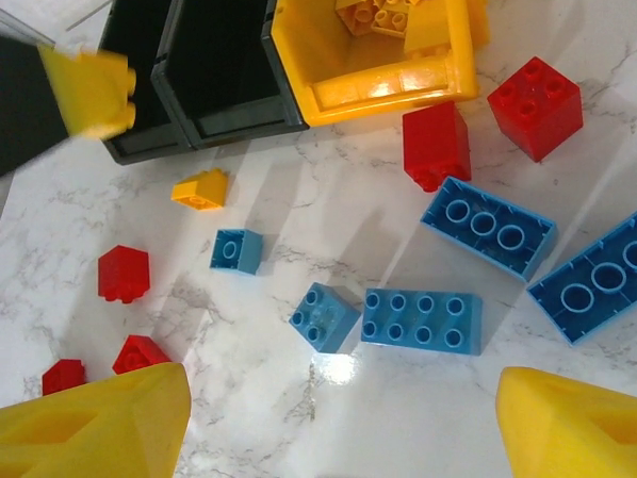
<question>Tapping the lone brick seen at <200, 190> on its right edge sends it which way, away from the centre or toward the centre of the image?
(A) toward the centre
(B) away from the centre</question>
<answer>(B)</answer>
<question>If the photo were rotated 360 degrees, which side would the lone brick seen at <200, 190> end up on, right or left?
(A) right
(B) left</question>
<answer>(B)</answer>
